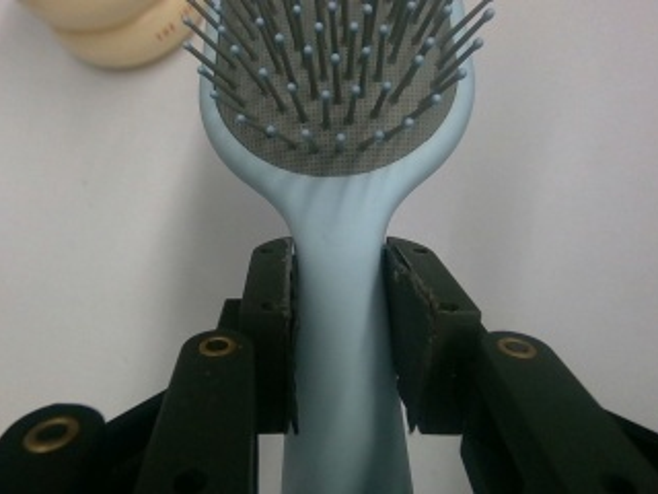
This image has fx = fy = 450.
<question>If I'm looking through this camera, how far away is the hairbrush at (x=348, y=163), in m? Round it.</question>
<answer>Looks like 0.09 m.</answer>
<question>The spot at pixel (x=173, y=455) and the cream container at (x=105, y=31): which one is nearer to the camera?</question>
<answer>The spot at pixel (x=173, y=455) sits closer.</answer>
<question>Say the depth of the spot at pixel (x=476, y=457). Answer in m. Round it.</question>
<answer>It's about 0.07 m away.</answer>
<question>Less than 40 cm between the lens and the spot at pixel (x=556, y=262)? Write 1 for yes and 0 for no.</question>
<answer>1</answer>
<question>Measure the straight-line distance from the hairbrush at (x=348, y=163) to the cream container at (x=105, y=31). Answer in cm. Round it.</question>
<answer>Estimated: 21 cm.</answer>
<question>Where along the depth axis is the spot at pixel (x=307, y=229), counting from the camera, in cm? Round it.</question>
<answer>I'd estimate 9 cm.</answer>
